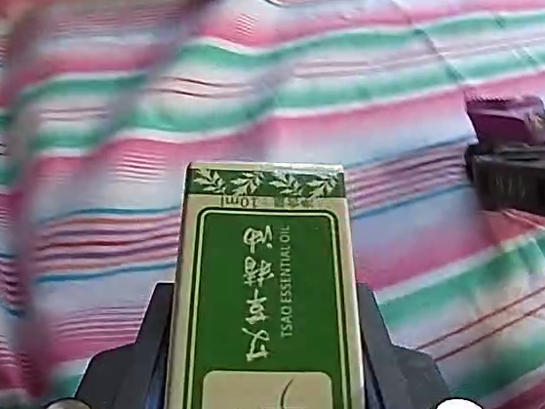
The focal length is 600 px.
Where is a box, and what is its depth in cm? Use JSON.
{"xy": [265, 395], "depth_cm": 8.4}
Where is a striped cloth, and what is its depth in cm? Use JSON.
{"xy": [43, 82], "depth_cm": 31.7}
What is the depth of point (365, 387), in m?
0.09
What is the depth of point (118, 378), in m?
0.09
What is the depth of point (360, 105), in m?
0.34
